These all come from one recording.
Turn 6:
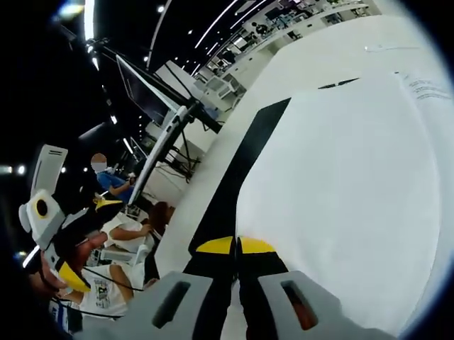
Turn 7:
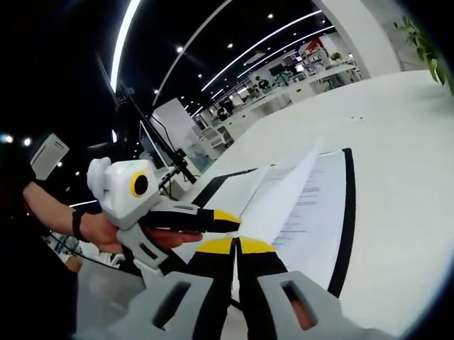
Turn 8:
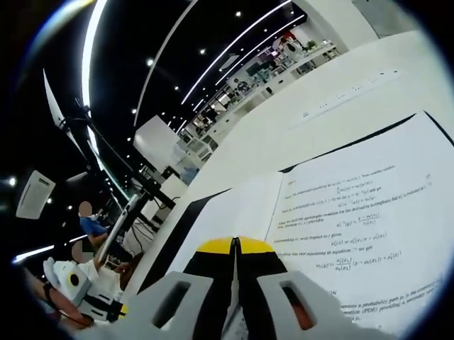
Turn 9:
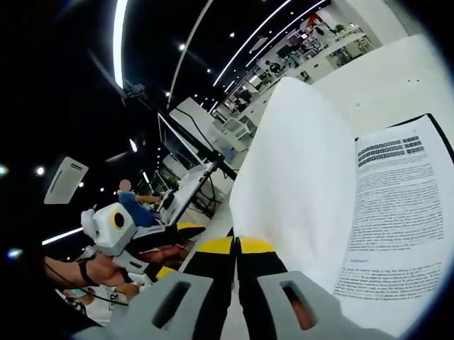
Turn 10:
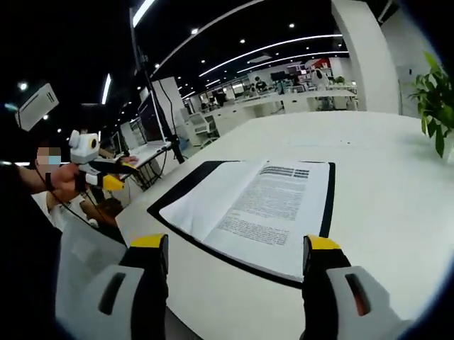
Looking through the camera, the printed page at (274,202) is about 0.282 m away.
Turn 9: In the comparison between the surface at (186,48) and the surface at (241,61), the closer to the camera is the surface at (186,48).
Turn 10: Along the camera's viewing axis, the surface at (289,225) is 0.222 m out.
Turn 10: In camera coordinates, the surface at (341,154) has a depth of 0.354 m.
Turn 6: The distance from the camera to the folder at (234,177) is 0.237 m.
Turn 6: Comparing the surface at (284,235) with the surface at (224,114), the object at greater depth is the surface at (224,114).
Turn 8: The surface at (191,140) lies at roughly 3.121 m from the camera.
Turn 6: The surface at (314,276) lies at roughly 0.077 m from the camera.
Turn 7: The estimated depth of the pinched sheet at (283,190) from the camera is 0.267 m.
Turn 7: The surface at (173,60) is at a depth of 2.536 m.
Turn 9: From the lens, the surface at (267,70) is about 4.468 m away.
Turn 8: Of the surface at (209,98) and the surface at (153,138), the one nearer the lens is the surface at (153,138).
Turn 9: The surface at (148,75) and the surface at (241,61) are 3.649 m apart.
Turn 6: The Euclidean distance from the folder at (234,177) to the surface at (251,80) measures 2.574 m.
